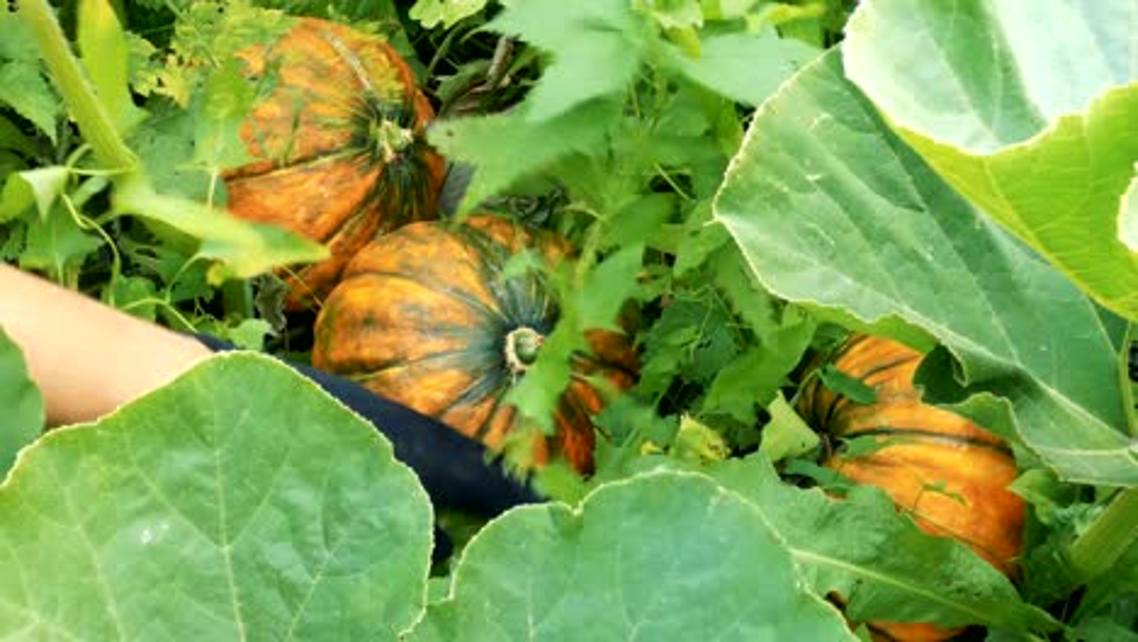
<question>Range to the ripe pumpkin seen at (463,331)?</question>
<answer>5.8 ft</answer>
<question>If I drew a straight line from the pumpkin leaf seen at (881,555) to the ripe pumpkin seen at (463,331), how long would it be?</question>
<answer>1.2 ft</answer>
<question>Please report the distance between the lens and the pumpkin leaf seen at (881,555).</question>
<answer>5.1 ft</answer>
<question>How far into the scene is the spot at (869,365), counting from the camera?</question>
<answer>5.6 ft</answer>
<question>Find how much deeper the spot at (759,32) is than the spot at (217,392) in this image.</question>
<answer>1.1 ft</answer>
